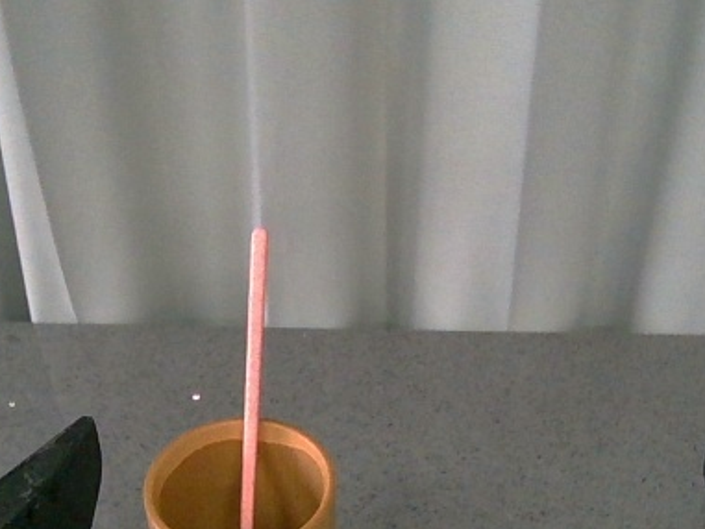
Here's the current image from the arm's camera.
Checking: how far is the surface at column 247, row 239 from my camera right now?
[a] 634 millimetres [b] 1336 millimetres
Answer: a
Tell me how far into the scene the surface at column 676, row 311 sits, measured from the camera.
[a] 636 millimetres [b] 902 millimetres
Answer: a
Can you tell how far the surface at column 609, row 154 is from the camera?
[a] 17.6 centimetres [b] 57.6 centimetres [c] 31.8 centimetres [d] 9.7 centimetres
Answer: b
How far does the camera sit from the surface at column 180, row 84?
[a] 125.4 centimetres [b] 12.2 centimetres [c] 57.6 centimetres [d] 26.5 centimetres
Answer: c
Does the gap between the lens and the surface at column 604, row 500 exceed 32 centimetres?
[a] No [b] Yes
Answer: b
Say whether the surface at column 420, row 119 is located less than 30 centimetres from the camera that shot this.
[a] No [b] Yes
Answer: a
